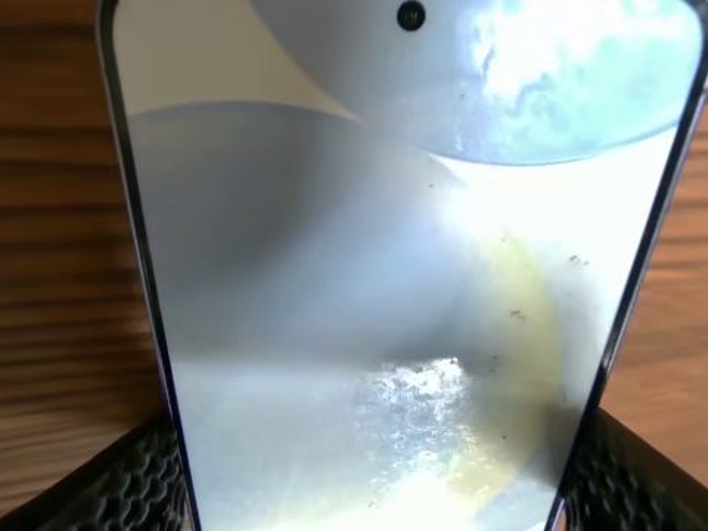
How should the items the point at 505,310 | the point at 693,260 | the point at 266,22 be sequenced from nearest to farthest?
1. the point at 266,22
2. the point at 505,310
3. the point at 693,260

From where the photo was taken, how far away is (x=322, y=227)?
0.065 meters

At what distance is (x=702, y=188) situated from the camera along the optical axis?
98 mm

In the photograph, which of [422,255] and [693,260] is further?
[693,260]

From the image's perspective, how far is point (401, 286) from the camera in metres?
0.070

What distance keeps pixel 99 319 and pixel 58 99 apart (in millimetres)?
37

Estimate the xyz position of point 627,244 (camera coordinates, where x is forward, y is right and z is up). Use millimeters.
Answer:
(67, 38, 3)

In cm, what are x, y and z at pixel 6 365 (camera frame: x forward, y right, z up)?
(8.5, -6.2, -1.8)

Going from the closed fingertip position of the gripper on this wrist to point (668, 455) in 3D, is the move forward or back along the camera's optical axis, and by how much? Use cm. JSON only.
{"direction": "forward", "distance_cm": 4.8}

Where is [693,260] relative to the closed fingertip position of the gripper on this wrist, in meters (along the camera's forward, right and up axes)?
(0.012, 0.077, 0.035)

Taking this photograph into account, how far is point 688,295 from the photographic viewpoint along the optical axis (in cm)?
11.2

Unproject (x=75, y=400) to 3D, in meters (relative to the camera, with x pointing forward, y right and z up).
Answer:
(0.091, -0.053, -0.026)

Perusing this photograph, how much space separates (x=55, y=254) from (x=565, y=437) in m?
0.093

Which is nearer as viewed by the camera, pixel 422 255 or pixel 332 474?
pixel 422 255

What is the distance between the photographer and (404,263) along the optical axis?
68 millimetres

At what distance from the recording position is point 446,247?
67 mm

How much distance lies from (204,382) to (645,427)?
0.403ft

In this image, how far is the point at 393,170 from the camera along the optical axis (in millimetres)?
62

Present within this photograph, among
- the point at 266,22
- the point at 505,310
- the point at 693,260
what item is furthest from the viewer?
the point at 693,260

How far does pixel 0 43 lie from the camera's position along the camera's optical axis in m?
0.063

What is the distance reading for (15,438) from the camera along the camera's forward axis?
92 mm

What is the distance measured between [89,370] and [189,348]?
0.089 ft

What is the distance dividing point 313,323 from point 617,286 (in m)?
0.046

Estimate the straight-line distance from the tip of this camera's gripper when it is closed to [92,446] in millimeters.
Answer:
53

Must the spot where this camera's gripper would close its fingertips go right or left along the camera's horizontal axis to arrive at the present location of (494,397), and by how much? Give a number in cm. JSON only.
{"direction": "right", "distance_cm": 2.4}

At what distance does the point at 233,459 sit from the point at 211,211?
5.0 cm
